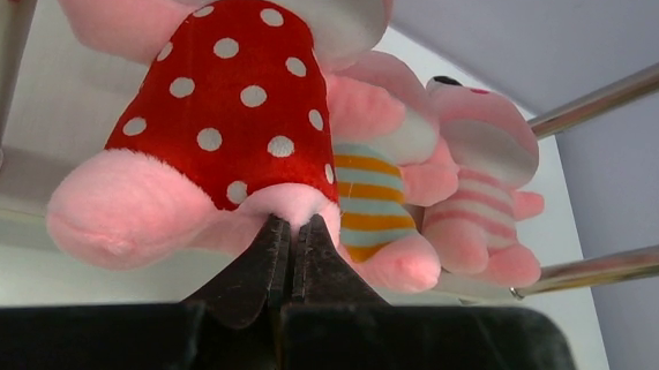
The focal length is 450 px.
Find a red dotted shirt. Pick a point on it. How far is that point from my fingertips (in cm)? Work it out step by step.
Where the fingertips would meet: at (298, 222), depth ≈ 14.9 cm
Red dotted shirt: at (229, 108), depth ≈ 14.3 cm
Forward = object depth - fingertip depth = 14.3 - 14.9 = -0.6 cm
Right of the fingertips ≈ -2.2 cm
Down from the fingertips ≈ -3.7 cm
Straight-line distance = √(forward² + right² + down²) = √((-0.6)² + (-2.2)² + (-3.7)²) = 4.3 cm
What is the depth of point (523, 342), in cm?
3.2
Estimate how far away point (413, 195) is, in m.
0.301
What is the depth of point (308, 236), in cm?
11.9
